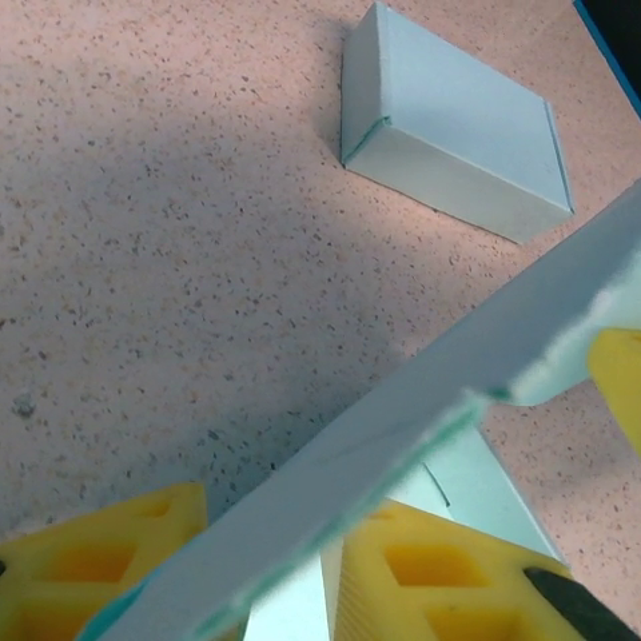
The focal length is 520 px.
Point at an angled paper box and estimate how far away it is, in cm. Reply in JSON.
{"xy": [438, 127], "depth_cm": 29.5}
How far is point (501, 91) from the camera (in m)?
0.344
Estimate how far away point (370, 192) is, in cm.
31.3
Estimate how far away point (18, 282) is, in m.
0.200
